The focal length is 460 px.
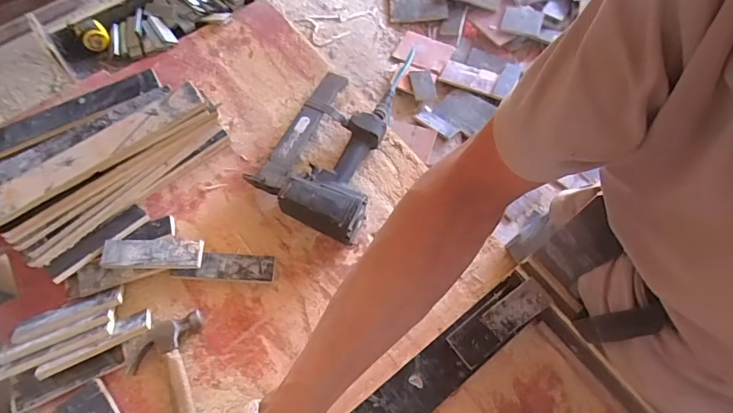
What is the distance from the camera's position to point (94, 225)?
81.9 centimetres

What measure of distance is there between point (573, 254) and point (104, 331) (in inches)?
28.41

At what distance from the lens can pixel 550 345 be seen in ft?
2.51

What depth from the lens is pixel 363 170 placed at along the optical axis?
918 mm

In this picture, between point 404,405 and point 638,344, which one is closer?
point 638,344

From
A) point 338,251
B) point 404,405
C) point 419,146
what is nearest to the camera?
point 404,405

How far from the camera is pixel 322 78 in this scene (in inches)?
39.26

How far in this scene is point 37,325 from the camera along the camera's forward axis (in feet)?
2.46

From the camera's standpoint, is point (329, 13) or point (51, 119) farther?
point (329, 13)

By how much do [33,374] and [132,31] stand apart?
28.53 inches

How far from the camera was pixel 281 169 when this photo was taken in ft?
2.86

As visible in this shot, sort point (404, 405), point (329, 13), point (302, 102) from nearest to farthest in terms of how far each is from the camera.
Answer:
1. point (404, 405)
2. point (302, 102)
3. point (329, 13)

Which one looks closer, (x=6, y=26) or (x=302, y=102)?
(x=302, y=102)

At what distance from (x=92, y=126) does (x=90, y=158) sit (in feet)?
0.38

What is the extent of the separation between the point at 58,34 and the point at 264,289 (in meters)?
0.72

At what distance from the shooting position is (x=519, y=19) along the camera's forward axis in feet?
5.87

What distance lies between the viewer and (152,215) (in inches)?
33.92

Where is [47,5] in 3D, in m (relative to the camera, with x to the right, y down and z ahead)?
(-1.232, -0.775, 1.783)

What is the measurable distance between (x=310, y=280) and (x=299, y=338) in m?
0.10

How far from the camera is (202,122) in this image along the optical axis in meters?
0.83

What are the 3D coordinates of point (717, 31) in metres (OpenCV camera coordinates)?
(0.153, -0.076, 0.200)

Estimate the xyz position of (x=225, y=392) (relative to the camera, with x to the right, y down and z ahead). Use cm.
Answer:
(-23.0, 30.3, 75.2)

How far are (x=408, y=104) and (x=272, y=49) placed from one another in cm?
80.5
